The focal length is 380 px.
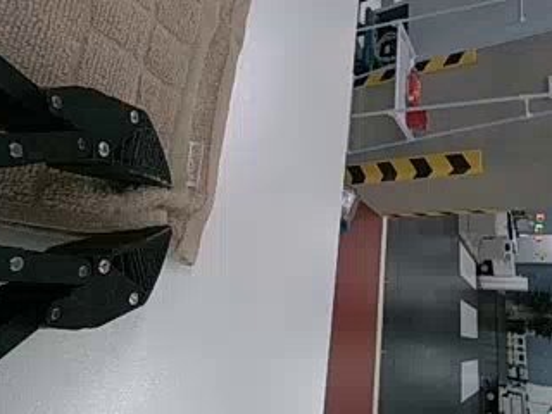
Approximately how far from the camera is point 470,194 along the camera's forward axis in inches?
85.46

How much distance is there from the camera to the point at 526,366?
11.708 m

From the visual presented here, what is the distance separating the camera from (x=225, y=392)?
24.8cm

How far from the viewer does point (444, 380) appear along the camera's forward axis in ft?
14.879

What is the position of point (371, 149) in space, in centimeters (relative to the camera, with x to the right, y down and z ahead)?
(55.1, -33.3, 212.4)

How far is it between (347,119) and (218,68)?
227 millimetres

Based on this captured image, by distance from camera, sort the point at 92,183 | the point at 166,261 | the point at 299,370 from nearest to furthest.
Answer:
the point at 92,183, the point at 166,261, the point at 299,370

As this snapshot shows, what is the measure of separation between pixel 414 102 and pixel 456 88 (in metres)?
0.318

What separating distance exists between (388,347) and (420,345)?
979 mm

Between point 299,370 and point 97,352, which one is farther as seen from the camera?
point 299,370

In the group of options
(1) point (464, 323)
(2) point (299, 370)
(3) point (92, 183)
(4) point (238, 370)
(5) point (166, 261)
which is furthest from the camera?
(1) point (464, 323)

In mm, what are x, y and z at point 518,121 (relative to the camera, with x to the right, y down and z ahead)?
(1168, -412, 1727)

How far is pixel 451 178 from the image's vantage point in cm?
200.6

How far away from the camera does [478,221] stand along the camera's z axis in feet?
20.606

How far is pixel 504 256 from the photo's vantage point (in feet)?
24.900

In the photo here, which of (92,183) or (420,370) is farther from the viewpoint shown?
(420,370)

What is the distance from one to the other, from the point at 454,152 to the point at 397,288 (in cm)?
161.7

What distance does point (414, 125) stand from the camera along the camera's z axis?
1.856 m

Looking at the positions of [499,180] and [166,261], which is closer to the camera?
[166,261]

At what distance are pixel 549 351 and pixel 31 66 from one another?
1517.1cm

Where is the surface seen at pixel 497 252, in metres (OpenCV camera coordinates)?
(4.609, 0.951, 7.502)

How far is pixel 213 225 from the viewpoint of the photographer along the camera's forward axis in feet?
0.819

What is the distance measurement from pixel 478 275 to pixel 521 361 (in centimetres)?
632.9
